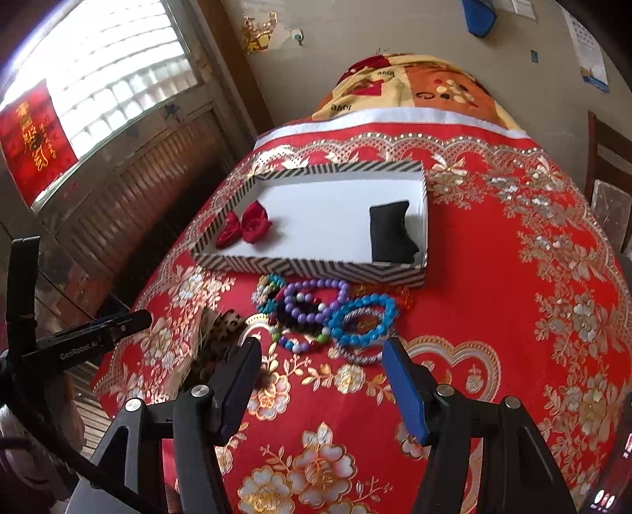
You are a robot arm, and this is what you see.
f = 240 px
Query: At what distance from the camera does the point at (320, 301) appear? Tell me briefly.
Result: The point at (320, 301) lies at roughly 26cm from the camera.
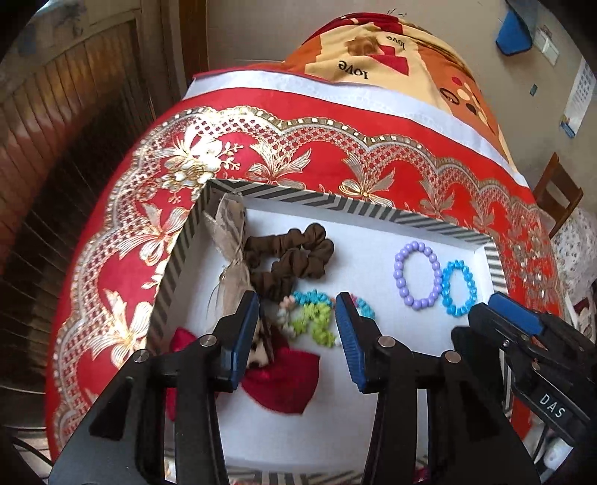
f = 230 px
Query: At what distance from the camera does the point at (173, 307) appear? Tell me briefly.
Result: The point at (173, 307) lies at roughly 15cm from the camera.
